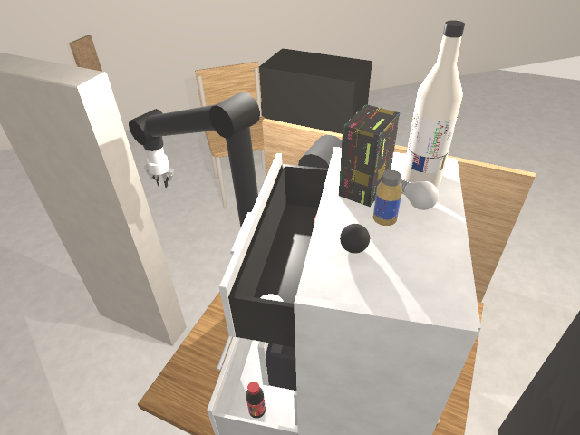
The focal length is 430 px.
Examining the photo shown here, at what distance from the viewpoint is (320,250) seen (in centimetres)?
72.7

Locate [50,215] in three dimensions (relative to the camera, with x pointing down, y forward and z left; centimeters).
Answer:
(-1.0, 187.7, 105.0)

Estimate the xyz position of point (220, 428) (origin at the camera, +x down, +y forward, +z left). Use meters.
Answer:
(0.535, 1.086, 0.176)

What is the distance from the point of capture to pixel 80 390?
2.040 m

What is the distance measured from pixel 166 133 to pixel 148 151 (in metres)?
0.170

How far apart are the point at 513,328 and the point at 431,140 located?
186.6cm

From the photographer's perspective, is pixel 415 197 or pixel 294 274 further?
pixel 294 274

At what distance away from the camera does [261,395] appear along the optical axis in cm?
109.5

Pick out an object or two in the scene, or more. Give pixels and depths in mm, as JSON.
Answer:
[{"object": "ball", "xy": [354, 238], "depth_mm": 687}, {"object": "bottle", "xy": [256, 400], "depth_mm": 1087}, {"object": "box", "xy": [366, 152], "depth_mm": 742}, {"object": "bulb", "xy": [420, 194], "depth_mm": 766}]

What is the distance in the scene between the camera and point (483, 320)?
2278 millimetres

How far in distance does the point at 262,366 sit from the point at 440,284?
38.2cm

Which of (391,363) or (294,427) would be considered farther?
(294,427)

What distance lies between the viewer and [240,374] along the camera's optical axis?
1.229 meters

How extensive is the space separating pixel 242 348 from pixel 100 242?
3.146 ft

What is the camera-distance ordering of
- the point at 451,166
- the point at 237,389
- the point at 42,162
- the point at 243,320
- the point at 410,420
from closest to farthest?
1. the point at 243,320
2. the point at 410,420
3. the point at 451,166
4. the point at 237,389
5. the point at 42,162

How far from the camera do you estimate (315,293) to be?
2.159 ft

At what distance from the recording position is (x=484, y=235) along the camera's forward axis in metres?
1.391

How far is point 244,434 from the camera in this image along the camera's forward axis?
108.1 cm
